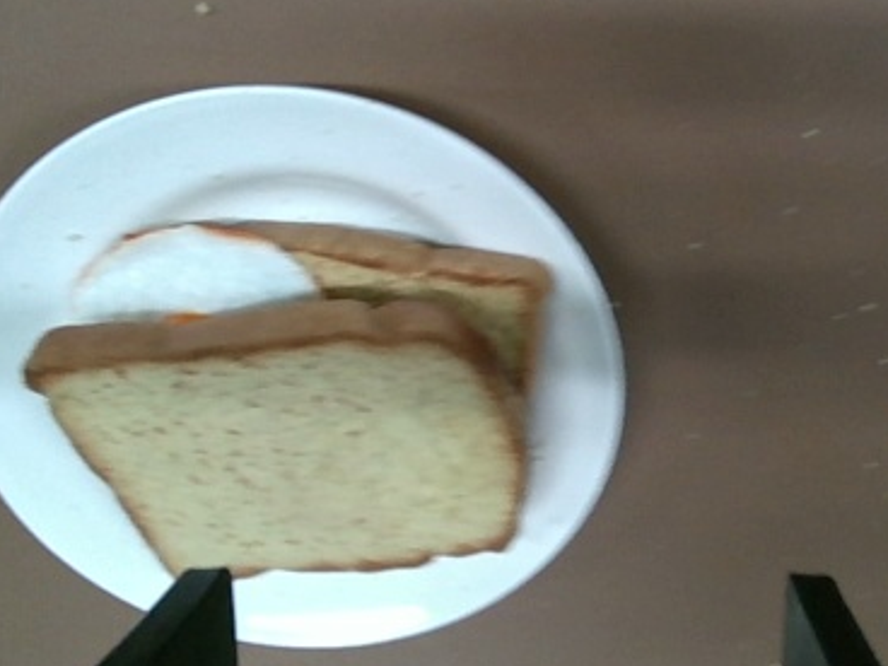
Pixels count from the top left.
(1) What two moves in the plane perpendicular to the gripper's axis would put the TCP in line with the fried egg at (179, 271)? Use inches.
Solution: You'd move 4.7 in to the left and 1.5 in up.
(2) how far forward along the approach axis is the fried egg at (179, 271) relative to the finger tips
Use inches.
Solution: About 5.9 in, forward only.
